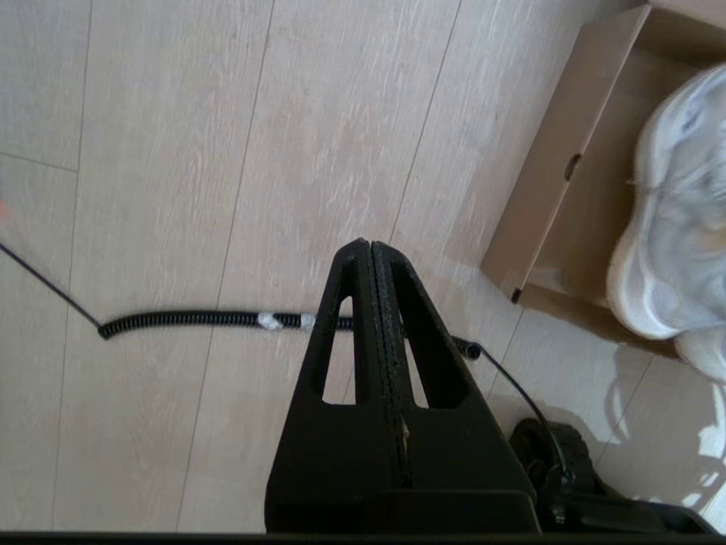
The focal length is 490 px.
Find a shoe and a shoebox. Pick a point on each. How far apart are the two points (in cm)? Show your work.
Shoe: pixel (711, 133), depth ≈ 46.3 cm
Shoebox: pixel (647, 48), depth ≈ 54.5 cm
Gap across the image ≈ 12.0 cm
Depth gap = 54.5 − 46.3 = 8.2 cm
Straight-line distance = √(gap across the image² + depth gap²) = √(12.0² + 8.2²) = 14.5 cm
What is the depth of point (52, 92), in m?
0.59
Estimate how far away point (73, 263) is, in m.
0.67
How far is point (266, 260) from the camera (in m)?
0.66
